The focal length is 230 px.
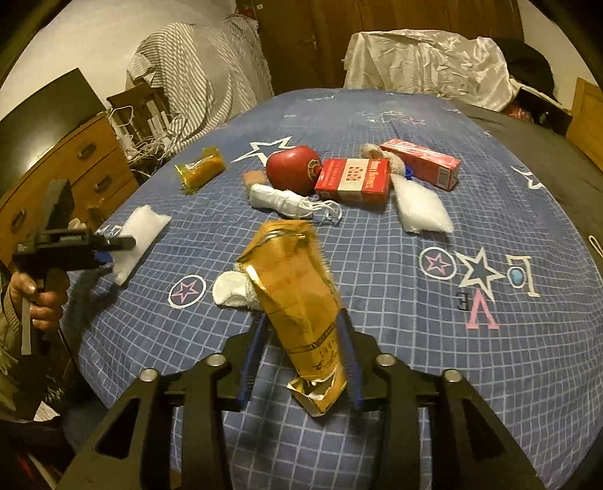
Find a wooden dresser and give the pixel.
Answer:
(75, 162)

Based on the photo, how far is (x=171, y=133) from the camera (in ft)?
3.543

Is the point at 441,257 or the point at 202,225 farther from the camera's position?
the point at 202,225

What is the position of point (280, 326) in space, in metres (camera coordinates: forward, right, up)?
(0.108, -0.009, -0.032)

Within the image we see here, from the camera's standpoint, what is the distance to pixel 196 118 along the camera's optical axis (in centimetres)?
112.1

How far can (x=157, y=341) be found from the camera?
17.5 centimetres

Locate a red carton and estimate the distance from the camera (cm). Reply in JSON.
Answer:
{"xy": [422, 162], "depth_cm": 27.7}

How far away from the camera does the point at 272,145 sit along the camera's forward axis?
1.494 ft

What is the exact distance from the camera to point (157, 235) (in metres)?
0.290

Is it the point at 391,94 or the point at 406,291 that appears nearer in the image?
the point at 406,291

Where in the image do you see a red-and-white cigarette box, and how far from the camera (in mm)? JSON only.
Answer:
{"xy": [354, 181], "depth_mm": 257}

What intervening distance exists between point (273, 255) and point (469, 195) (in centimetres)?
30.4

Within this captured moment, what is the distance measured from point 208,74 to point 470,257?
1684 mm

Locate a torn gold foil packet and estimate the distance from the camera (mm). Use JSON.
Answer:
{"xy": [298, 302], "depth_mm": 105}

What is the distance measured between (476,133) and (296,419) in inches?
29.70

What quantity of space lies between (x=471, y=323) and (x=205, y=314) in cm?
22.4

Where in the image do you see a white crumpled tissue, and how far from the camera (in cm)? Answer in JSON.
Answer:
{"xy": [234, 290], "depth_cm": 18.9}

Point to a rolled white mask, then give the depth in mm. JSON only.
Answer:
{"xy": [286, 200], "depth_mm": 259}

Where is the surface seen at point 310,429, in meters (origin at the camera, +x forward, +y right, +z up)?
(0.118, 0.007, -0.108)

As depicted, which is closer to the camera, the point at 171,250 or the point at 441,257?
the point at 441,257

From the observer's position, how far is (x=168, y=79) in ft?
3.205

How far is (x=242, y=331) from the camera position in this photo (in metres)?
0.174

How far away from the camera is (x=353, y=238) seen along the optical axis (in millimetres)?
227
